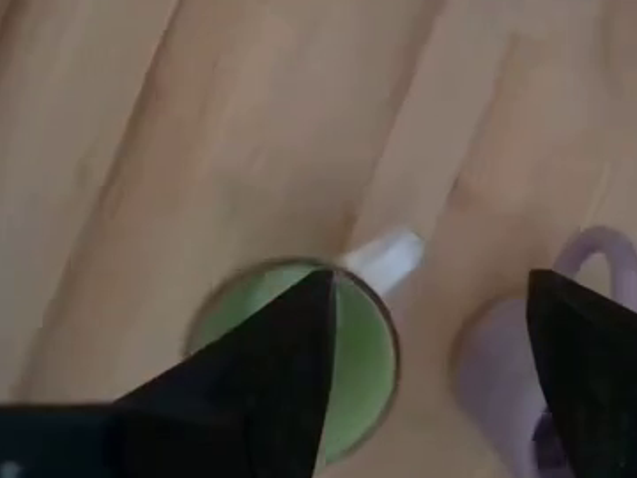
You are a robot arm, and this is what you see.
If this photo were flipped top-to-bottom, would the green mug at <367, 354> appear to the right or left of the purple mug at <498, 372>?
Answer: Left
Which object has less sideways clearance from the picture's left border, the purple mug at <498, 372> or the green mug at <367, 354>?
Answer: The green mug
